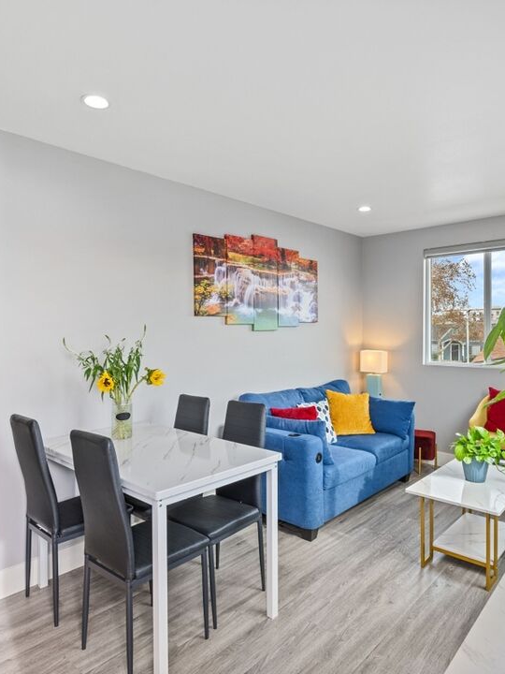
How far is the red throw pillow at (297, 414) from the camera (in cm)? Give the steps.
Edge pixels: (269, 413), (317, 413)
True size ≈ 38.4 cm
Size in the image = 317 - 269 = 48 px
Focal length ≈ 470 px
Distance = focal length * true size / size in the image = 470 * 38.4 / 48 = 376.0 cm
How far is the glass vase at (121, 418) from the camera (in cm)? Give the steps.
Edge pixels: (122, 401), (122, 440)
True size ≈ 22.6 cm
Size in the image = 440 - 401 = 39 px
Distance = focal length * true size / size in the image = 470 * 22.6 / 39 = 272.4 cm
